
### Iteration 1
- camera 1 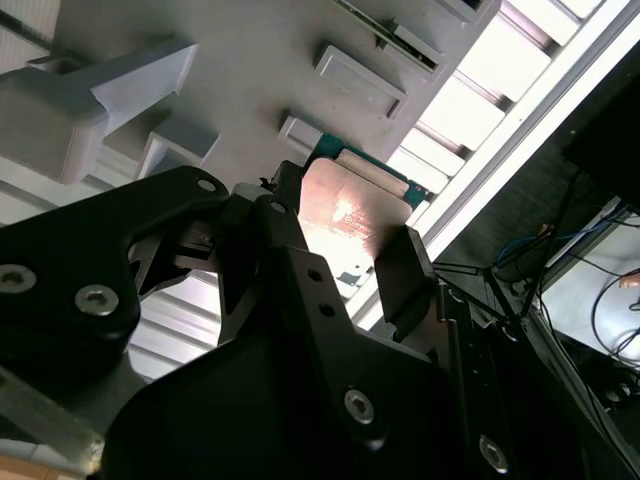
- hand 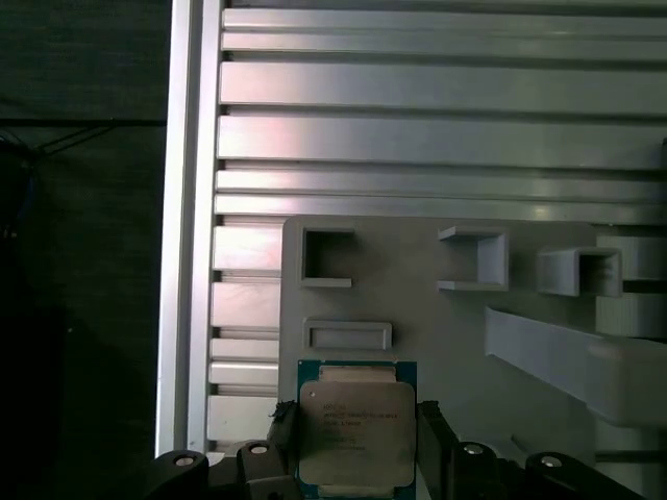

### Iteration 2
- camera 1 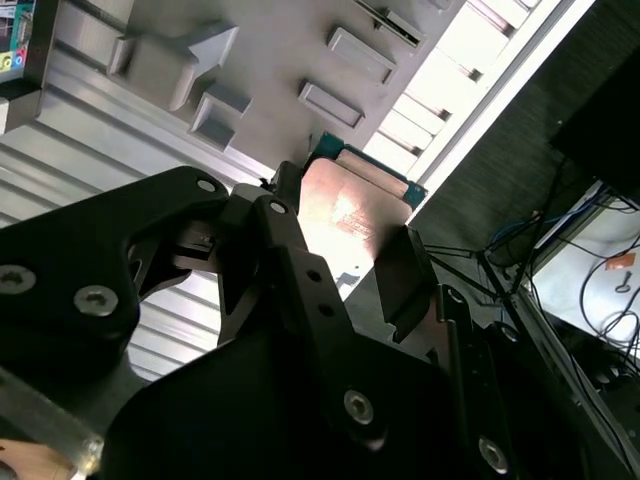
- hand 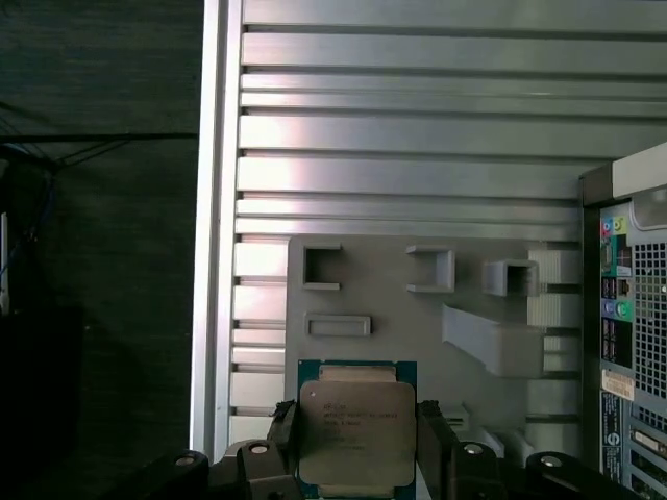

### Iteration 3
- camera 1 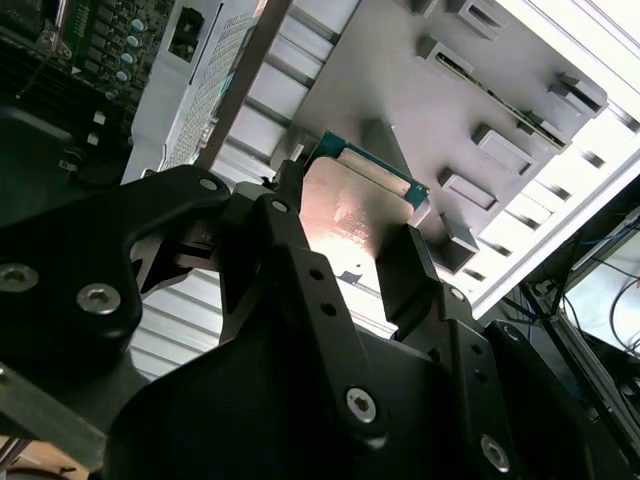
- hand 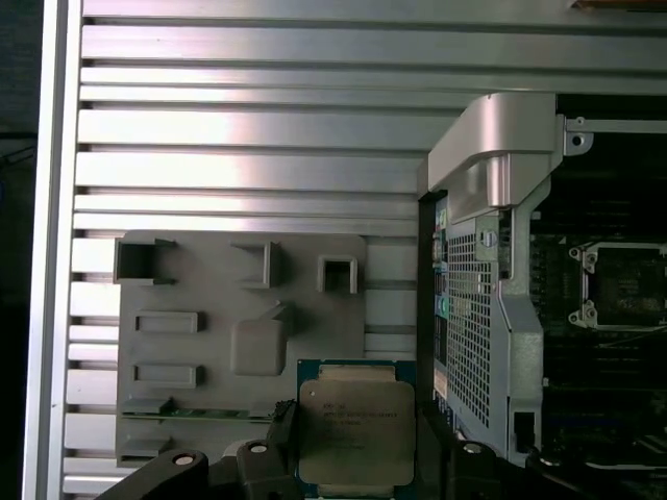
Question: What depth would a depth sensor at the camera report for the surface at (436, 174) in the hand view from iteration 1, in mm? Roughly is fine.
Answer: 294

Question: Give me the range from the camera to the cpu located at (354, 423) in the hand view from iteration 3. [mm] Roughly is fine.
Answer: 151

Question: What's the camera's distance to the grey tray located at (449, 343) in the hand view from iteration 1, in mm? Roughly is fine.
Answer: 283

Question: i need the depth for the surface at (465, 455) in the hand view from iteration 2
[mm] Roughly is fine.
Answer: 108

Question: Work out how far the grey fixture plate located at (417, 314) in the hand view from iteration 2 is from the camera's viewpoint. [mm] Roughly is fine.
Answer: 373

